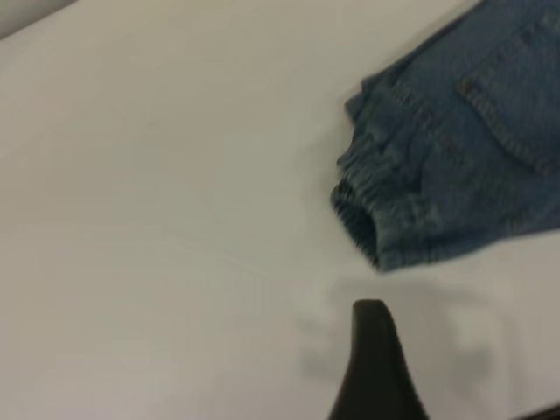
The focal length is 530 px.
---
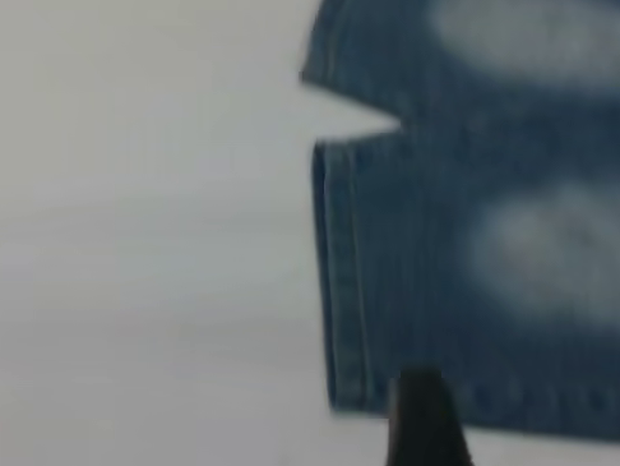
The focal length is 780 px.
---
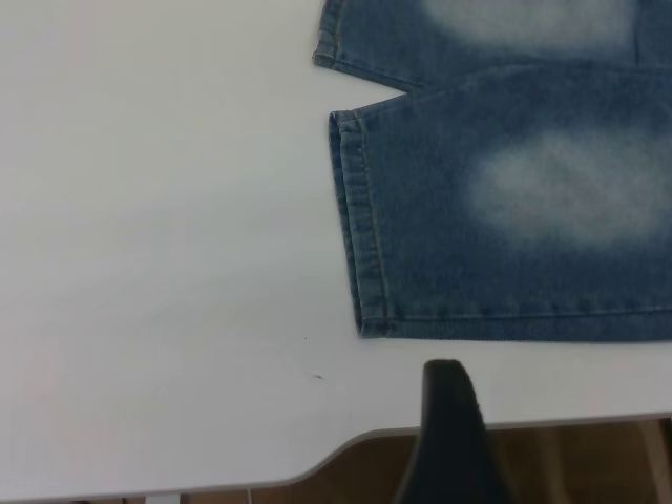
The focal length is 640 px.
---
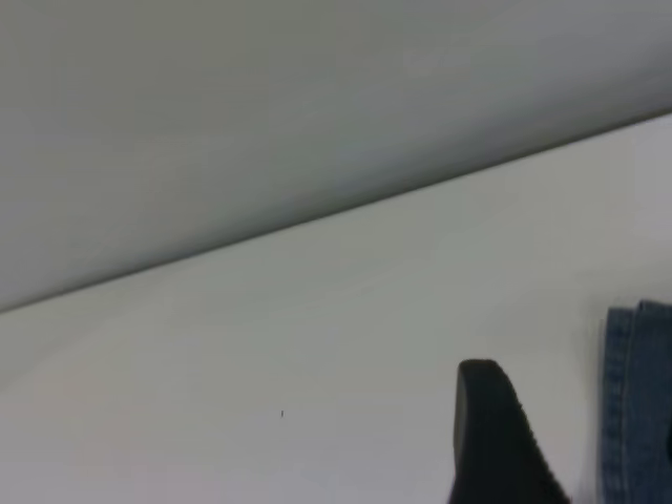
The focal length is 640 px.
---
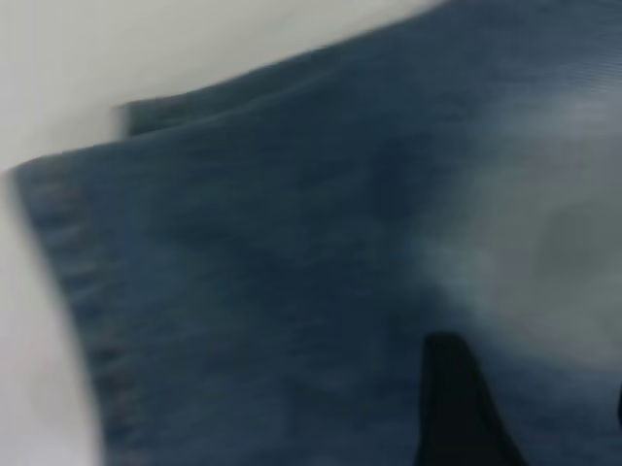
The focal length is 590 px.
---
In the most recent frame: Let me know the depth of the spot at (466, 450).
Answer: Close to 3.3 inches.
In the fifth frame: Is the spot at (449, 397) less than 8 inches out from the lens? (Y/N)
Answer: Y
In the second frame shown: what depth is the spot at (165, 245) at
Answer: Looks like 17.0 inches.
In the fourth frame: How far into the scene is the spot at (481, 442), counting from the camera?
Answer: Close to 3.7 inches.
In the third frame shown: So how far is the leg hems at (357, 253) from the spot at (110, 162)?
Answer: Estimated: 6.8 inches.
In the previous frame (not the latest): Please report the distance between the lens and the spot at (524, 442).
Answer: Maybe 3.8 inches.
